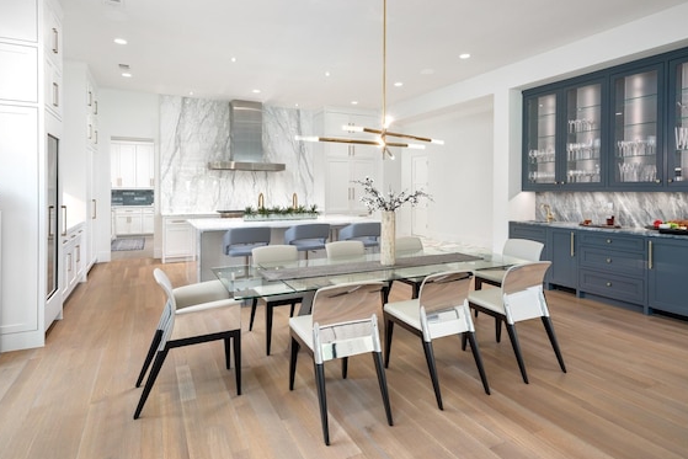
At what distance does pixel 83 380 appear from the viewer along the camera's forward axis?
265cm

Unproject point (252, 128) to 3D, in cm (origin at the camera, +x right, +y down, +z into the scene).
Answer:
(-170, -188, 744)

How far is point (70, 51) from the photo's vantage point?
4.82 metres

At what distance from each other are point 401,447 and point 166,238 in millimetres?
6052

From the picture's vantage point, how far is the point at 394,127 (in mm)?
8190

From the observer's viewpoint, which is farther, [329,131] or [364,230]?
[329,131]

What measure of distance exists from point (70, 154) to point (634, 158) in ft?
22.4

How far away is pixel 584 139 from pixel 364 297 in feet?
13.3

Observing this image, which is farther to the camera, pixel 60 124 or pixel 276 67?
pixel 276 67

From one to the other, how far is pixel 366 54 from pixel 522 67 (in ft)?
6.64

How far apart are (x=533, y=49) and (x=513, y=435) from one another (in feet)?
14.4

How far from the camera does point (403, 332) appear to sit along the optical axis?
3.61 m

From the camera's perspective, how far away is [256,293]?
7.49 ft

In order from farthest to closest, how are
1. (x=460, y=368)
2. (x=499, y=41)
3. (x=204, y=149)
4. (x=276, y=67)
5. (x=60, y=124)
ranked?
(x=204, y=149) > (x=276, y=67) > (x=499, y=41) > (x=60, y=124) > (x=460, y=368)

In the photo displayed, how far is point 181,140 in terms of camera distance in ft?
23.7

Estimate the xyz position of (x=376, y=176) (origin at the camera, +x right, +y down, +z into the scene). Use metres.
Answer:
(0.65, -1.10, 8.34)

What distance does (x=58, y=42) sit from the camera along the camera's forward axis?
3542 millimetres

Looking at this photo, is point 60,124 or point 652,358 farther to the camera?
point 60,124

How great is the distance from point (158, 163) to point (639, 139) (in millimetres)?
6996

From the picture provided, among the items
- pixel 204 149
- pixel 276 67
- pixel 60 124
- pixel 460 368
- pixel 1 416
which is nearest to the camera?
pixel 1 416

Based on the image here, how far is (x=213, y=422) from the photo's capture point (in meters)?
2.18

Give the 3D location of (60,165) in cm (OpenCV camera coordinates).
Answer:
(-267, -61, 375)

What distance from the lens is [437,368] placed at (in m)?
2.88
